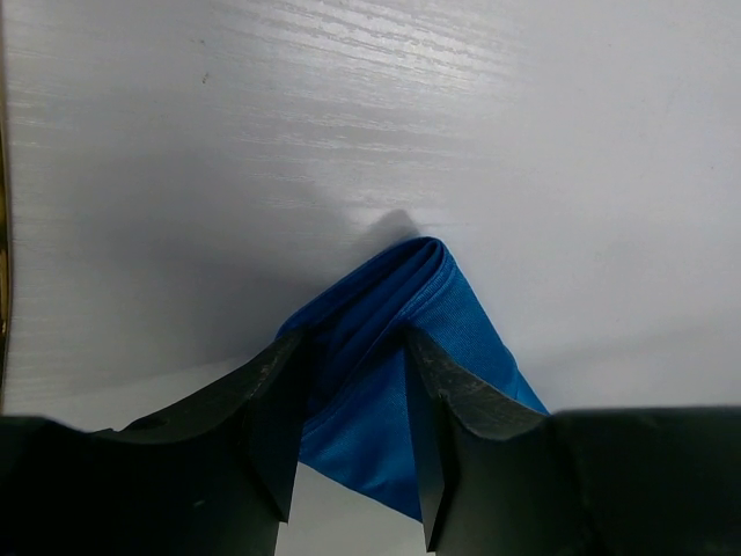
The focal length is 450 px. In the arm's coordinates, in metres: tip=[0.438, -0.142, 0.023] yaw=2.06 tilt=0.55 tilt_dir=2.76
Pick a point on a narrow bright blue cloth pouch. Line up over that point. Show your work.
Narrow bright blue cloth pouch: pixel (356, 440)
Where the gripper would land: (356, 333)
Gap right in the image ≈ -0.004 m
Gap up in the image ≈ -0.043 m
Image right, in the arm's axes = (cos(yaw), sin(yaw)) = (cos(2.06), sin(2.06)) = (-0.470, 0.883)
Image up, in the arm's axes = (-sin(yaw), cos(yaw)) = (-0.883, -0.470)
Move = gap right * image right + gap up * image up = -0.004 * (-0.470, 0.883) + (-0.043) * (-0.883, -0.470) = (0.040, 0.017) m
New position = tip + move = (0.438, -0.142) + (0.040, 0.017) = (0.478, -0.125) m
Distance to move = sqrt(0.040^2 + 0.017^2) = 0.043 m
Lined up to begin with (within 0.02 m)? 0.043 >= 0.02, so no
